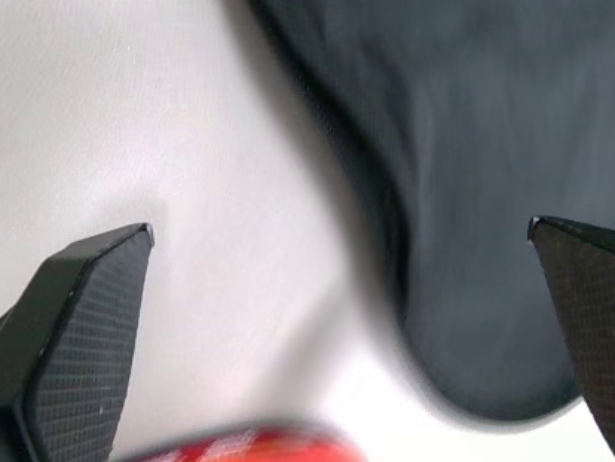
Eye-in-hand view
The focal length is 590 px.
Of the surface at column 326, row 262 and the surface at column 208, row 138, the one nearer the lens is the surface at column 208, row 138.
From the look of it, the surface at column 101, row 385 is 8 centimetres from the camera.
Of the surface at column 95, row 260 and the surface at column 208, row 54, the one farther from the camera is the surface at column 208, row 54.
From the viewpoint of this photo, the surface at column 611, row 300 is 8 centimetres away.
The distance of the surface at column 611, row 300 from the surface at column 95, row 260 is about 7 centimetres.
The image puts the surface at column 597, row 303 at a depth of 9 centimetres.
